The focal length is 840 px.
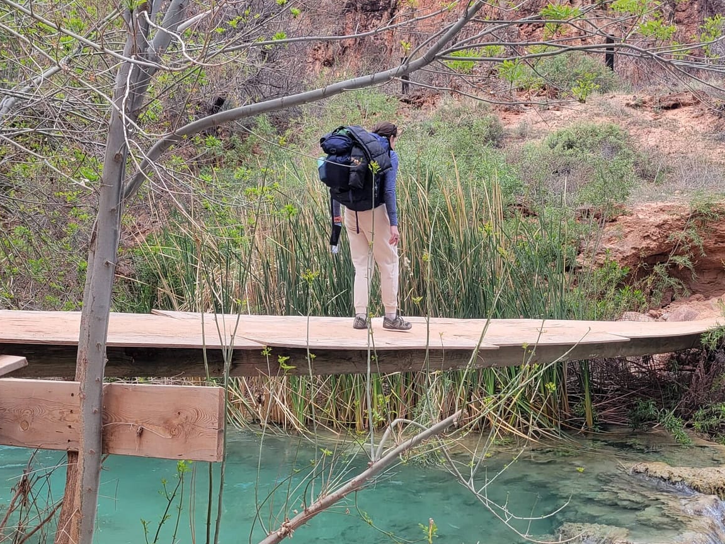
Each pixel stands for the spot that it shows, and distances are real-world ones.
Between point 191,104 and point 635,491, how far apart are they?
10.4 ft

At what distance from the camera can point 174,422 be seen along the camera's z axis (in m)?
2.34

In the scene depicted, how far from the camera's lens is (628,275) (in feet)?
27.3

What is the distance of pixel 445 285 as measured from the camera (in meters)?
5.82

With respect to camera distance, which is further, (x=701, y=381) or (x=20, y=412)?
(x=701, y=381)

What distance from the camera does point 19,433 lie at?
256 centimetres

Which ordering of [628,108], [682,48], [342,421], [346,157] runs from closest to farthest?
[682,48], [346,157], [342,421], [628,108]

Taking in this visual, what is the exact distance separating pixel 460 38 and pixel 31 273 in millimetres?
3960

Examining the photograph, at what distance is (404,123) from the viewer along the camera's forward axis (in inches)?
498

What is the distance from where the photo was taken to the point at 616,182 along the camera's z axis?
7650 millimetres

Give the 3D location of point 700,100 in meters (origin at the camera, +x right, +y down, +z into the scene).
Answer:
(5.00, -2.54, 12.21)

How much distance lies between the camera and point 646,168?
1028 centimetres

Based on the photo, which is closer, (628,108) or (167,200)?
(167,200)

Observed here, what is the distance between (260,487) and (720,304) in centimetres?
356

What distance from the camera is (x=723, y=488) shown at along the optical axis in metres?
4.57

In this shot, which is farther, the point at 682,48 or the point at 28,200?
the point at 28,200

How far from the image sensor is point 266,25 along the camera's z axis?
3155 millimetres

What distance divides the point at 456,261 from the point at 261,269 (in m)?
1.49

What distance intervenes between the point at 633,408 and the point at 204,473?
337 cm

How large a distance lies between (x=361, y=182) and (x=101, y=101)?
4.20 ft

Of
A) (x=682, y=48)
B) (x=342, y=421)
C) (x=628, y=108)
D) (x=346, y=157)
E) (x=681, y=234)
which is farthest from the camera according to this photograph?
(x=628, y=108)

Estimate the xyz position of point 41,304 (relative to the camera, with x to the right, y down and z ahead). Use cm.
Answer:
(-254, 26, 675)

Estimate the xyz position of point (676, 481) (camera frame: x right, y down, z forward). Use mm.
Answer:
(1790, 1195, 4680)
